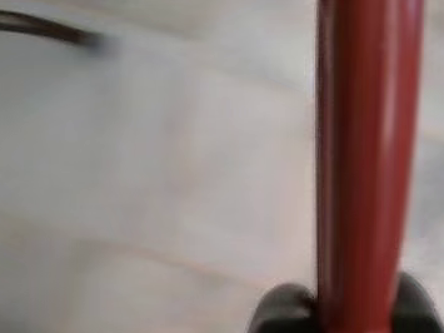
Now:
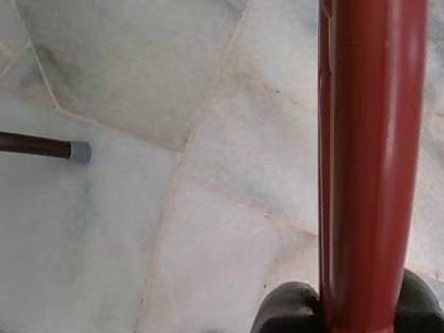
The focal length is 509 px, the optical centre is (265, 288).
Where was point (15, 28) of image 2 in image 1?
out of view
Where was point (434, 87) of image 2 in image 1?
out of view
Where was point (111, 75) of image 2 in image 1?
out of view
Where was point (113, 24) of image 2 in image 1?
out of view
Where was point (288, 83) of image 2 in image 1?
out of view
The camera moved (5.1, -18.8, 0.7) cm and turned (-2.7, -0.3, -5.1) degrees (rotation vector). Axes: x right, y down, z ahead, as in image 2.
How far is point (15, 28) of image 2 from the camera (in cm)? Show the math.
In image 1: out of view, so can't triangulate
Depth: about 64.4 cm
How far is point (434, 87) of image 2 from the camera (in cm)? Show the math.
In image 1: out of view, so can't triangulate
Depth: about 64.8 cm
